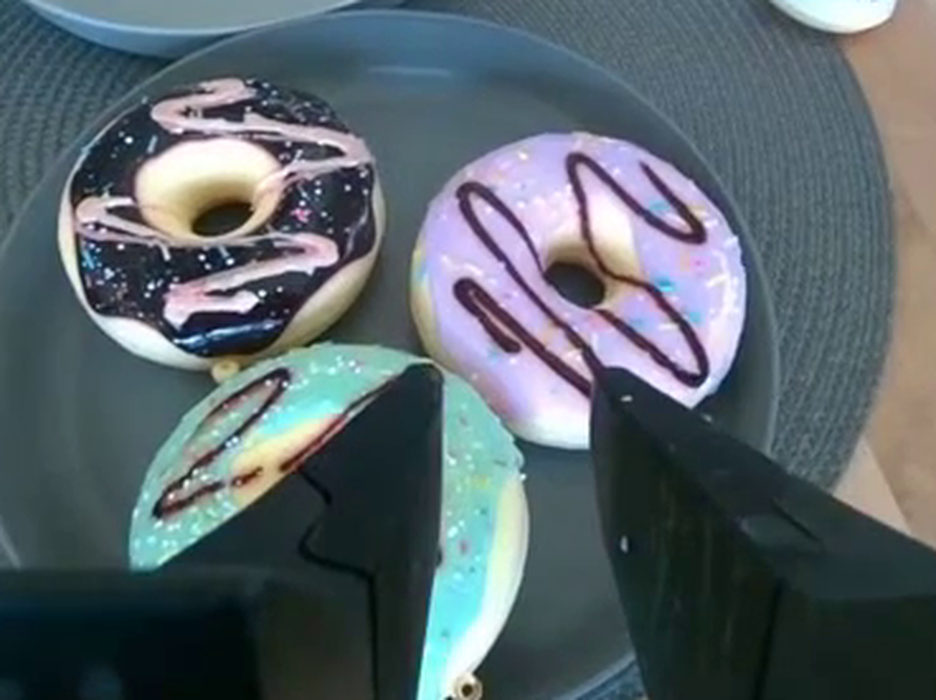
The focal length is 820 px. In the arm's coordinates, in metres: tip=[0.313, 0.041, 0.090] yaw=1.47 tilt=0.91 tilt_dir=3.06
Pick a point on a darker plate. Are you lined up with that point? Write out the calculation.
Darker plate: at (41, 434)
Spot straight below the gripper: (505, 533)
Error right in the picture ≈ -0.109 m
Error up in the picture ≈ 0.029 m
Picture right, in the arm's axes = (cos(yaw), sin(yaw)) = (cos(1.47), sin(1.47)) = (0.101, 0.995)
Picture up, in the arm's axes = (-sin(yaw), cos(yaw)) = (-0.995, 0.101)
Move = error right × picture right + error up × picture up = -0.109 × (0.101, 0.995) + 0.029 × (-0.995, 0.101) = (-0.040, -0.106) m
Target = tip + move = (0.313, 0.041) + (-0.040, -0.106) = (0.273, -0.065) m
Distance to move = √((-0.040)² + (-0.106)²) = 0.113 m
Lined up (within 0.02 m)? 0.113 ≥ 0.02, so no
